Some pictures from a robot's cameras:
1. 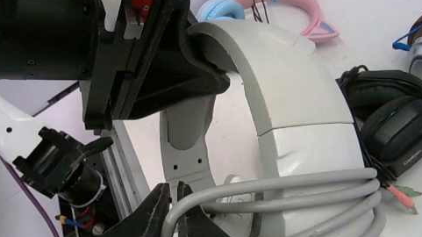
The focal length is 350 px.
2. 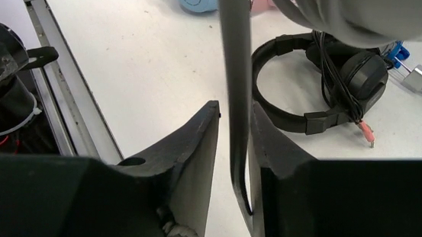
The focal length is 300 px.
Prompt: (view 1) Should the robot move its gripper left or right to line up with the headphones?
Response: right

